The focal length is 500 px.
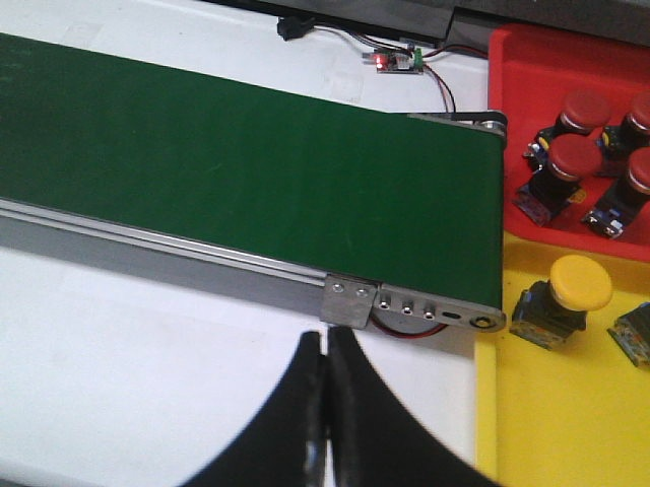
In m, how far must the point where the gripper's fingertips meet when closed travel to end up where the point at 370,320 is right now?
0.258

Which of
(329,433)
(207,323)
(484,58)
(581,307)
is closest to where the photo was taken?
(329,433)

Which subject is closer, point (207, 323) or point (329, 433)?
point (329, 433)

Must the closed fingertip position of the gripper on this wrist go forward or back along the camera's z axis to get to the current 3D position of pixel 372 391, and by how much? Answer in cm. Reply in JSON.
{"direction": "back", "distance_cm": 3.2}

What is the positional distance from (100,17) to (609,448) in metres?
0.601

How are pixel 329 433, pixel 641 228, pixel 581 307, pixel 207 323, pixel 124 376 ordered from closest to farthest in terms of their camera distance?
pixel 329 433 < pixel 581 307 < pixel 124 376 < pixel 207 323 < pixel 641 228

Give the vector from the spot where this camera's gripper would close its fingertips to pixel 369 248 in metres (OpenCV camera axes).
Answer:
(0.028, -0.021, 0.205)

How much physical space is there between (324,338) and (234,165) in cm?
13.4

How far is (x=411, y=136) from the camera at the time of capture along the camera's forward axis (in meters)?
0.377

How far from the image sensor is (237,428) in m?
0.324

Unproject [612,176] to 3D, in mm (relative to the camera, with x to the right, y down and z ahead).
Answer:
(258, -50, 448)

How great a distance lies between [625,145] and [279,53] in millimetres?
336

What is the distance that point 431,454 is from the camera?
66 millimetres

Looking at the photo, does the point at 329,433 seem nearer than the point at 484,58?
Yes

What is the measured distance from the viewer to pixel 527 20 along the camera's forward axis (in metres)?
0.494

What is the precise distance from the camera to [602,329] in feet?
1.238

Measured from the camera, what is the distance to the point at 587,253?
0.379m

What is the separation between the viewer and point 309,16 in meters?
0.557

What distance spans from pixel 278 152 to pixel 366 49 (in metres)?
0.239

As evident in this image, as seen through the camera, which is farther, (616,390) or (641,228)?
(641,228)

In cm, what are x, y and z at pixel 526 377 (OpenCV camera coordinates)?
(14.4, 10.3, 35.3)

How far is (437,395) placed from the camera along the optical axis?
1.130 ft

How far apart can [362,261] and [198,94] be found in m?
0.185

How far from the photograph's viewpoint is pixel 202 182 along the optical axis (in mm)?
340

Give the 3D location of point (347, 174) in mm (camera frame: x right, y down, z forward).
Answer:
(18, -41, 353)

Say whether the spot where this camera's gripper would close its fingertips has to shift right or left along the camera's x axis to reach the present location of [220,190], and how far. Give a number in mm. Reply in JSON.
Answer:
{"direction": "left", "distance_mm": 71}

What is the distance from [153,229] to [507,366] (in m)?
0.260
